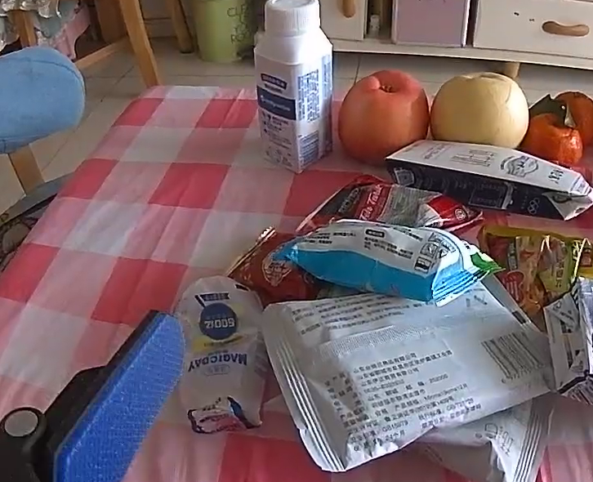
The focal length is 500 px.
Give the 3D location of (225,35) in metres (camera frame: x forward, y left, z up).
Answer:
(1.489, 0.244, 0.635)

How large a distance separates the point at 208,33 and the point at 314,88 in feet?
4.247

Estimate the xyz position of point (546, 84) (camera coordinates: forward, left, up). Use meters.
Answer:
(1.343, -0.756, 0.470)

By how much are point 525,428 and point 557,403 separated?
3.8 cm

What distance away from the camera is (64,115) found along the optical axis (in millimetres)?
687

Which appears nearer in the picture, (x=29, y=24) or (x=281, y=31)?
(x=281, y=31)

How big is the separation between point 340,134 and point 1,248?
1.765 feet

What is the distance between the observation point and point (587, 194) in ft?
0.898

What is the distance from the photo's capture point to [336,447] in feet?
0.624

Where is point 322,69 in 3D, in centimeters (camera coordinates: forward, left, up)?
(35.6, -1.7, 12.5)

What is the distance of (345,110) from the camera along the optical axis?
38.7 centimetres

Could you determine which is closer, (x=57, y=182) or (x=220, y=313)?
(x=220, y=313)

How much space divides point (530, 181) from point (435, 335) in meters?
0.129

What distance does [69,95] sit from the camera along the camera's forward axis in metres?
0.678

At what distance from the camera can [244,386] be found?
25.0cm

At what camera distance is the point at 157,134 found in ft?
1.520

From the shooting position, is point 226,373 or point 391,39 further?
point 391,39

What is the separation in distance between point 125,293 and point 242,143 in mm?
181

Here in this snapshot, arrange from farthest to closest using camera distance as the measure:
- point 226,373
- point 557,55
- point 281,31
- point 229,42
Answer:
1. point 229,42
2. point 557,55
3. point 281,31
4. point 226,373

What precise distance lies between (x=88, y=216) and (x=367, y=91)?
0.800 ft

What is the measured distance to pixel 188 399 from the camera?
0.248 metres

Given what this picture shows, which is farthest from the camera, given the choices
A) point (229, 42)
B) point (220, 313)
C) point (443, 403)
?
point (229, 42)

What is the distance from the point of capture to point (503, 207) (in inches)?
12.03
